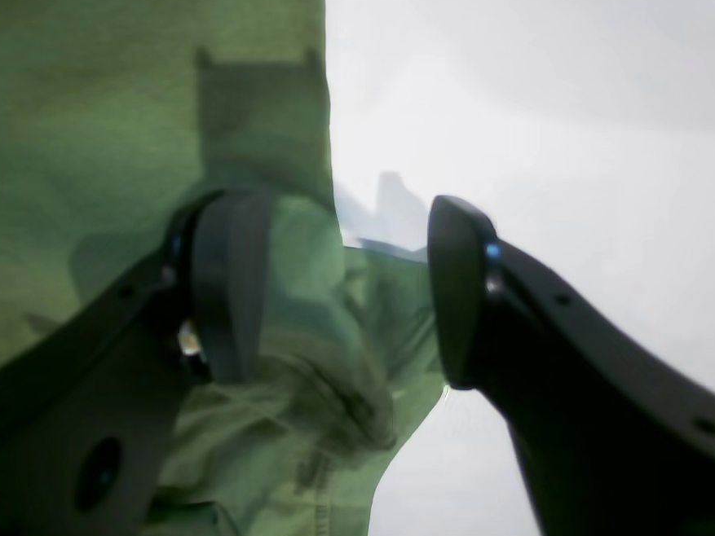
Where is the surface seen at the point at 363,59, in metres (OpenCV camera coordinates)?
(0.002, -0.065, 0.139)

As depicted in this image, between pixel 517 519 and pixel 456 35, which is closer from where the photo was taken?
pixel 456 35

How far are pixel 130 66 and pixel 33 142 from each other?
33mm

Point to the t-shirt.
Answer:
[309,352]

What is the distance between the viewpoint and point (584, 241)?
0.188 m

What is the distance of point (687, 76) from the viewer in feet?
0.529

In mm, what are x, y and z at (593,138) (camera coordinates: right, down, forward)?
(87, -48, 166)

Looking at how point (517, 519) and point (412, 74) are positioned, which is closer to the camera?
point (412, 74)

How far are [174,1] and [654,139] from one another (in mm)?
170

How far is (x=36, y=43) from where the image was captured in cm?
10.6

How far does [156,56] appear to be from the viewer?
0.112 m

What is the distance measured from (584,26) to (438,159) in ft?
0.203

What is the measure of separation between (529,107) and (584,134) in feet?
0.083

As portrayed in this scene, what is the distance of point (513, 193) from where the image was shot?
0.171m

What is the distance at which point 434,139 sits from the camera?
15.6 cm

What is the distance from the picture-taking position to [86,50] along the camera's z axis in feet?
0.355

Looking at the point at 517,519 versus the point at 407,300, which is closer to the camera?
the point at 407,300

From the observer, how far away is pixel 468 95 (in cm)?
15.1
